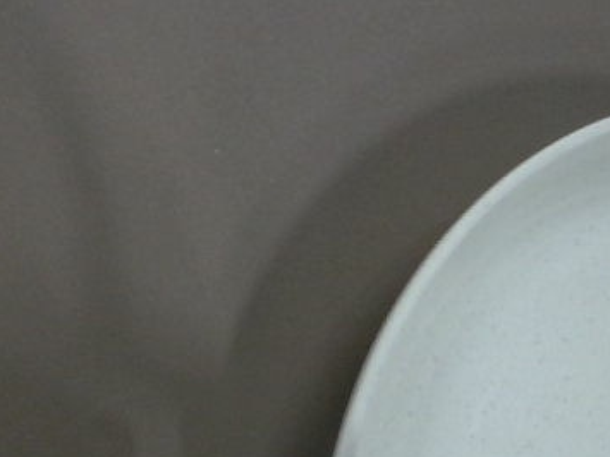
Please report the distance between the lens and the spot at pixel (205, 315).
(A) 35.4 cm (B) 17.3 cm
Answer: B
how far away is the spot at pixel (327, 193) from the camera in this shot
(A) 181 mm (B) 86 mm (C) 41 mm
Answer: A
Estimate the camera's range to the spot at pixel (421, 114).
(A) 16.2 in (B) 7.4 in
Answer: B
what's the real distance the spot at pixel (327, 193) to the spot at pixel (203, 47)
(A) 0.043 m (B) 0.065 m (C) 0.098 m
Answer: A
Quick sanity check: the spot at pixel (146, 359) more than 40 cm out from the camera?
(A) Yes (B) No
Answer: B
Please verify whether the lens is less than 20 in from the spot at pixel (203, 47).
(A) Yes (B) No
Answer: A
